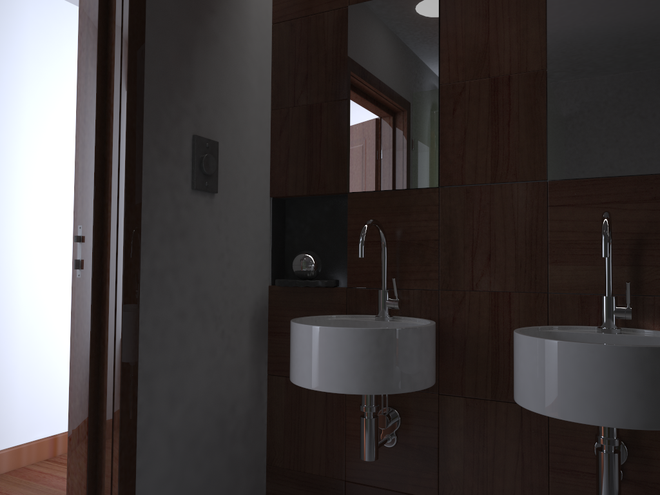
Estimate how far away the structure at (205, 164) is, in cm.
174.6
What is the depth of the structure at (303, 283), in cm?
198.0
